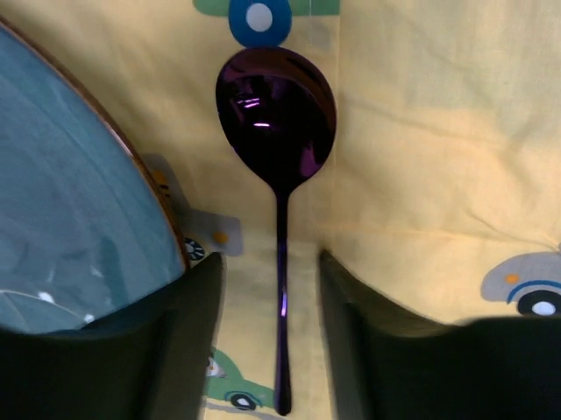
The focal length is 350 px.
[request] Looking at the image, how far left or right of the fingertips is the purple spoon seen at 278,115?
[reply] 0.4 centimeters to the right
